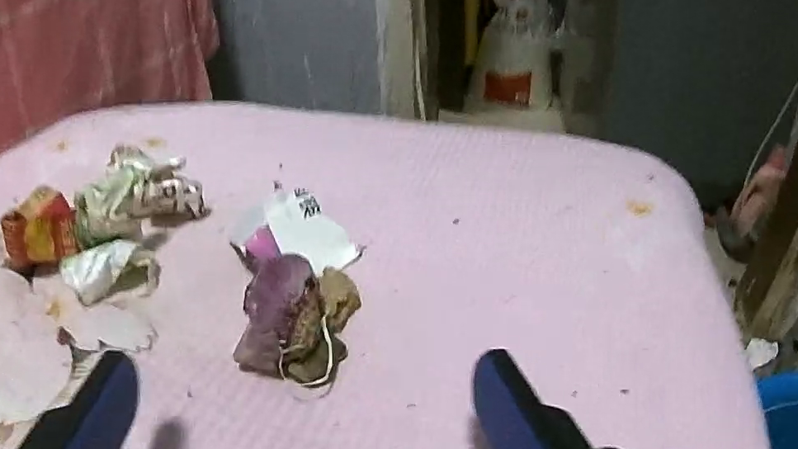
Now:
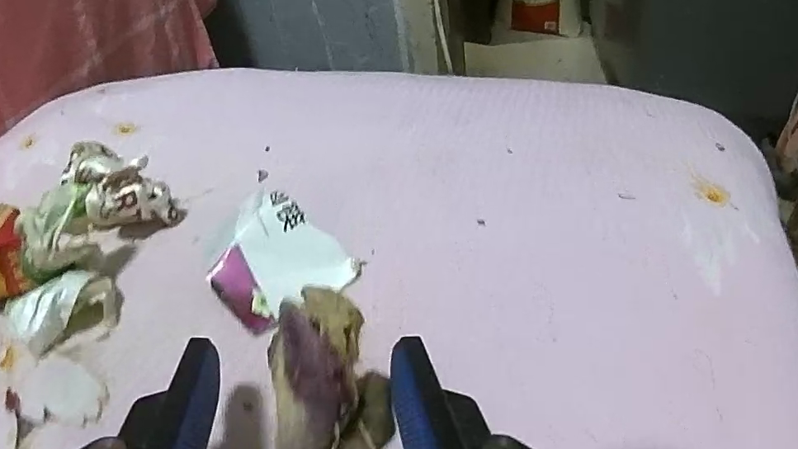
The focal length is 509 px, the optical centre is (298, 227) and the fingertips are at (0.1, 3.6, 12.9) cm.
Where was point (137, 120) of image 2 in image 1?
[164, 136]
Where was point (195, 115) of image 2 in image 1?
[216, 135]
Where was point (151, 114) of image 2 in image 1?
[175, 132]
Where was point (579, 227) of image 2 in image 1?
[531, 227]
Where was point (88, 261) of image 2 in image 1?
[133, 235]
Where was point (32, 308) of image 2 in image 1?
[88, 263]
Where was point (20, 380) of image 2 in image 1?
[70, 323]
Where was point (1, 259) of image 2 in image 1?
[54, 226]
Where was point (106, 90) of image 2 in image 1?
[130, 110]
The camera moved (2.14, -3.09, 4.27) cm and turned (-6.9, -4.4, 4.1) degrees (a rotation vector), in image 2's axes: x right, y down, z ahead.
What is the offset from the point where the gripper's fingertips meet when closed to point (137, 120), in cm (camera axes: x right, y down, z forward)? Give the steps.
Match in image 1: (164, 136)
Lens distortion: small
Corrected for the turn = (164, 136) rotated by (6.9, 4.4, -4.1) degrees = (194, 82)
Shift in x = 194 - 137 = 57 px
Pixels from centre = 194 - 298 = -104 px
Depth = (focal length × move right - pixels from centre × move ahead) / shift = (509 × 2.14 - (-104) × 4.27) / 57 = (1089.26 - (-444.08)) / 57 = 1533.34 / 57 = 26.9 cm
Right of the camera ≈ -9.0 cm
Down from the camera ≈ -5.9 cm
Offset = (right, down, depth) - fingertips = (-9.0, -5.9, 26.9) - (0.1, 3.6, 12.9) = (-9.1, -9.5, 14.0) cm
Is that point where the fingertips would close? no
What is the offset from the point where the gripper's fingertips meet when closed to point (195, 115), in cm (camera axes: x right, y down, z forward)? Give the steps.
Match in image 1: (216, 135)
Lens distortion: small
Corrected for the turn = (216, 135) rotated by (6.9, 4.4, -4.1) degrees = (245, 76)
Shift in x = 245 - 195 = 50 px
Pixels from centre = 245 - 298 = -53 px
Depth = (focal length × move right - pixels from centre × move ahead) / shift = (509 × 2.14 - (-53) × 4.27) / 50 = (1089.26 - (-226.31)) / 50 = 1315.57 / 50 = 26.3 cm
Right of the camera ≈ -5.5 cm
Down from the camera ≈ -6.0 cm
Offset = (right, down, depth) - fingertips = (-5.5, -6.0, 26.3) - (0.1, 3.6, 12.9) = (-5.6, -9.6, 13.4) cm
Is that point where the fingertips would close? no
